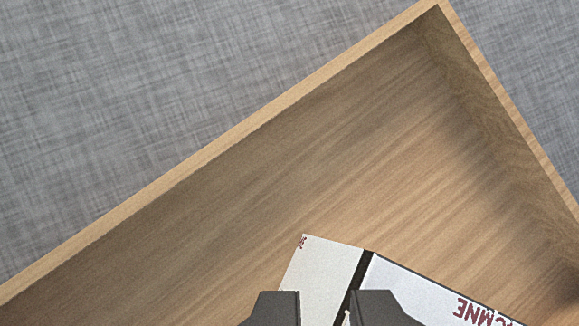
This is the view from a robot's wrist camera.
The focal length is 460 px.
How much is the distance from the surface at (147, 214) to the tray at pixel (342, 174)? I need it in inches. Tell me briefly.
Answer: Around 3 inches, point to point.
Pick the farther one: the surface at (96, 265) or the surface at (498, 194). Answer in a sentence.
Answer: The more distant is the surface at (498, 194).
Is the surface at (93, 48) nearer the camera than the surface at (515, 322) is? Write 1 for yes and 0 for no.
Answer: 0
How far away from the viewer does the tray at pixel (342, 174) sit? I need it in inches. Answer in a sentence.
Answer: I'd estimate 8 inches.
The surface at (36, 254) to the surface at (96, 265), how far? I need it in inches. Tell me briefly.
Answer: Around 1 inch, point to point.
depth of the surface at (270, 205)
I need it in inches. Tell me briefly.
Answer: Approximately 8 inches.
What distance separates the surface at (36, 254) from the camera? I need it in inches. Tell me briefly.
Answer: Roughly 7 inches from the viewpoint.
